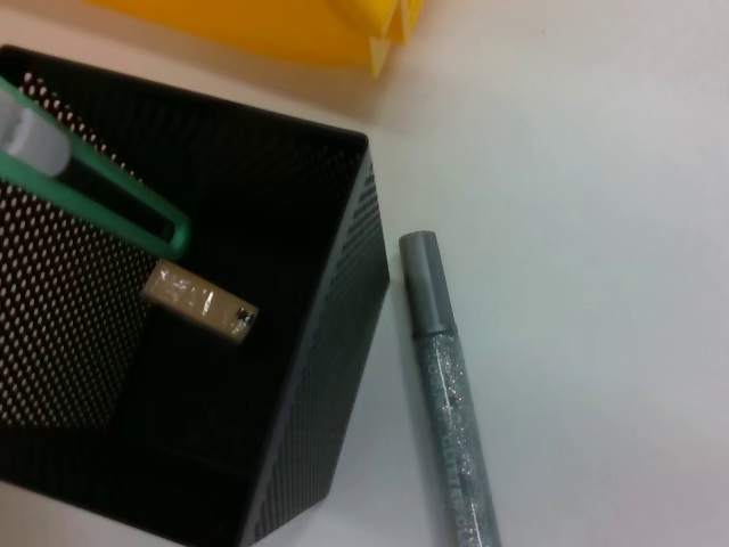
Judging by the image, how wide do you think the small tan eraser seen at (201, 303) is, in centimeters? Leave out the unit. 1.3
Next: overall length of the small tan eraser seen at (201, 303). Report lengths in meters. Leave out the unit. 0.032
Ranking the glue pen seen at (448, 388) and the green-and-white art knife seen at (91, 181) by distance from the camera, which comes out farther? glue pen
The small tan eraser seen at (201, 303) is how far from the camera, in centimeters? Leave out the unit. 19.9
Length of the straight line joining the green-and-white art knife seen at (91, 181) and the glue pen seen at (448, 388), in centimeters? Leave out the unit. 11.3
